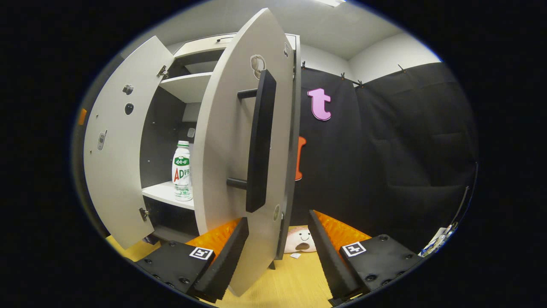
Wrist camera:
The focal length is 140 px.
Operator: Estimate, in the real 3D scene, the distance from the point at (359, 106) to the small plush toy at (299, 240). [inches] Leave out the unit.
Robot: 50.8
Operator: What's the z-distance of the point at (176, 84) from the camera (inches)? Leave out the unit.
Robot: 14.4
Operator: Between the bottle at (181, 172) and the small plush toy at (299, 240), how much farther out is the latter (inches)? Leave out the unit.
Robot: 9.3
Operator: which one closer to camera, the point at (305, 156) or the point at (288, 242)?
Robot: point at (288, 242)
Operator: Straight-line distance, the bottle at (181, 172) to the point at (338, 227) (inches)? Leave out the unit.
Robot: 16.4
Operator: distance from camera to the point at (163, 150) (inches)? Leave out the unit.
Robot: 18.6
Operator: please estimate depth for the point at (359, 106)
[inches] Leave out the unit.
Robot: 39.3
